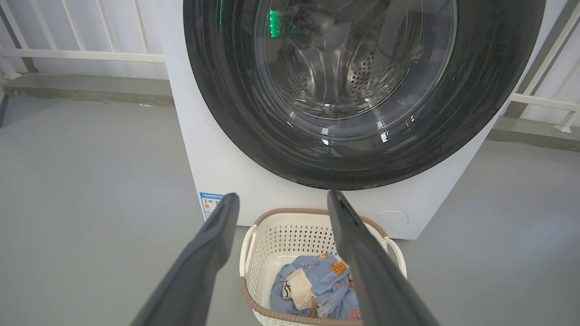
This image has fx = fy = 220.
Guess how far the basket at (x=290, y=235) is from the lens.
about 52 cm

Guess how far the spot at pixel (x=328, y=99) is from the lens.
about 41 cm

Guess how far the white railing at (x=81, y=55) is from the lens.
about 100 cm

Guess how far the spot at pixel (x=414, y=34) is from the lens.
about 32 cm

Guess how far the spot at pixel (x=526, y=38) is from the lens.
about 25 cm

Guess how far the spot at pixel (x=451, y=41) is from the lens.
about 30 cm

